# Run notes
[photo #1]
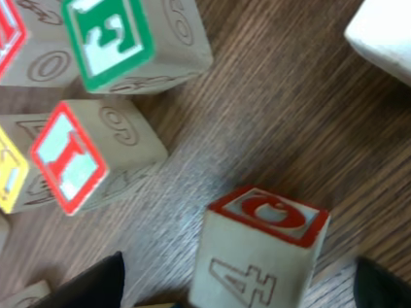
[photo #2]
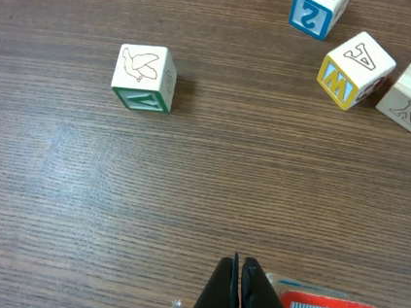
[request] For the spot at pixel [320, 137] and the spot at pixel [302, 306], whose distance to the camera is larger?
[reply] The spot at pixel [320, 137]
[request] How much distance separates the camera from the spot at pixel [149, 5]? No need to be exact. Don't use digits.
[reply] Two hundred forty-seven millimetres
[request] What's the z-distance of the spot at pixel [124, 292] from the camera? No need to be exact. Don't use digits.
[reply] One hundred eighty-three millimetres
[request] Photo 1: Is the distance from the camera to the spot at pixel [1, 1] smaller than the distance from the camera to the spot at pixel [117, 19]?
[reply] No
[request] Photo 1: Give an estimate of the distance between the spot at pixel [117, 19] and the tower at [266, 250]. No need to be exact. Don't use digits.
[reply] Seventy-five millimetres
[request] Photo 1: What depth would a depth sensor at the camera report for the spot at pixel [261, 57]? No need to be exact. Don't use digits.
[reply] One hundred one millimetres
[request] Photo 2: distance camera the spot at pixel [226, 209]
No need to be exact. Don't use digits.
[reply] One hundred ninety-one millimetres
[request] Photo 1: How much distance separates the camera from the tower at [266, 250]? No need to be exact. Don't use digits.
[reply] Seventy-seven millimetres
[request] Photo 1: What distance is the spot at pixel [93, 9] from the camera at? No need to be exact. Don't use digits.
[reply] Ninety-six millimetres
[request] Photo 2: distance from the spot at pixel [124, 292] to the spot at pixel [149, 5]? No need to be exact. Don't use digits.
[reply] Two hundred three millimetres
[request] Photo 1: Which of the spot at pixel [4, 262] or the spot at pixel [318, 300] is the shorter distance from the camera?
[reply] The spot at pixel [318, 300]
